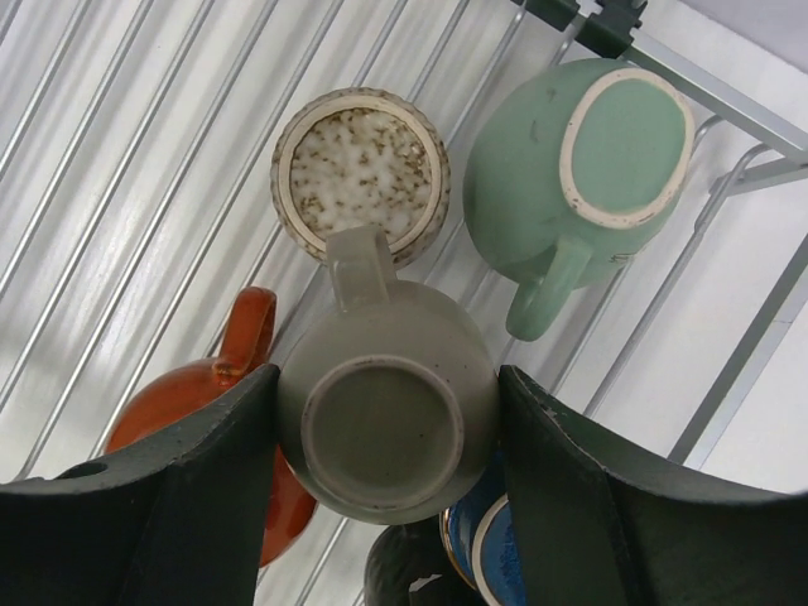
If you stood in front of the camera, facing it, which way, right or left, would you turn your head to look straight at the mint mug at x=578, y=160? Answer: left
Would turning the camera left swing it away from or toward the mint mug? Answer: away from
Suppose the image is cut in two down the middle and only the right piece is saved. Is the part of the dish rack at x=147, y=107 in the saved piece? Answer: no
